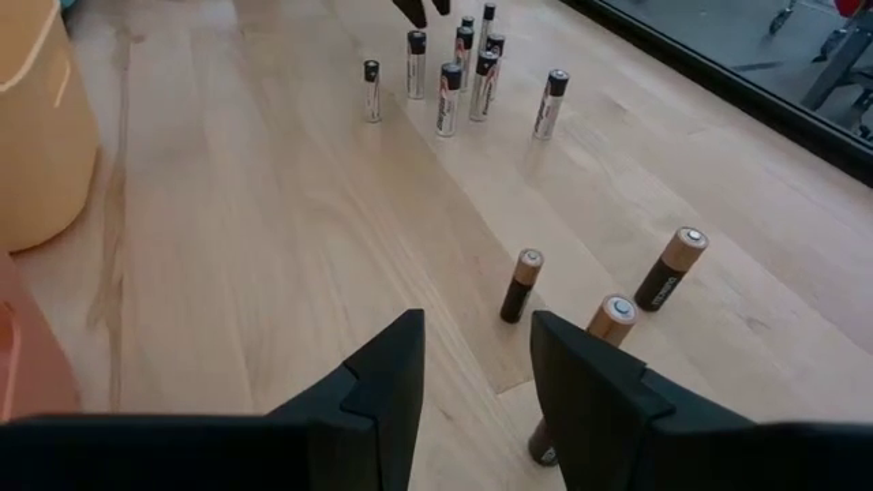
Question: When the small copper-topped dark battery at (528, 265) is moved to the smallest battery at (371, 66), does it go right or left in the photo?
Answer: Left

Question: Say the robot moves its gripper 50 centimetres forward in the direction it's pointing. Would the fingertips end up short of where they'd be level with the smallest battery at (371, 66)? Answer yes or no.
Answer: No

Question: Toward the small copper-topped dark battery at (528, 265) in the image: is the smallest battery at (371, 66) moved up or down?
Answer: Down

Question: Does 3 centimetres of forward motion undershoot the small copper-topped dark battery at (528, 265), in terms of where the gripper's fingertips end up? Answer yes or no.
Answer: Yes

